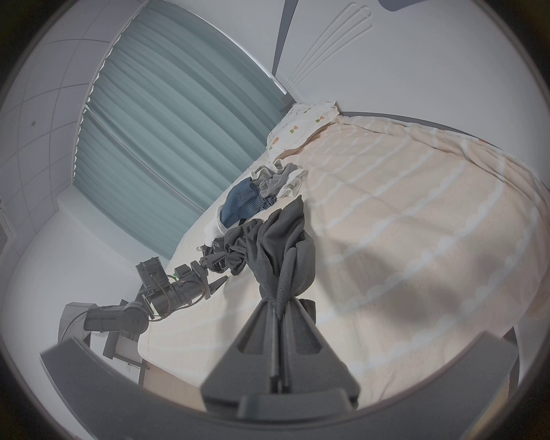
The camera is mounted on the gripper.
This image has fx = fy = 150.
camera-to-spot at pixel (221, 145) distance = 58.4 inches
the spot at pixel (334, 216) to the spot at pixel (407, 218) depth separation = 4.3 inches
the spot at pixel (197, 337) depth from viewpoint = 13.4 inches
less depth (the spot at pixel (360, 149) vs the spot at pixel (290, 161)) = the spot at pixel (360, 149)
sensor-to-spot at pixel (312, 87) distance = 21.9 inches
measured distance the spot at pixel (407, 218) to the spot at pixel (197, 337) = 22.7 inches
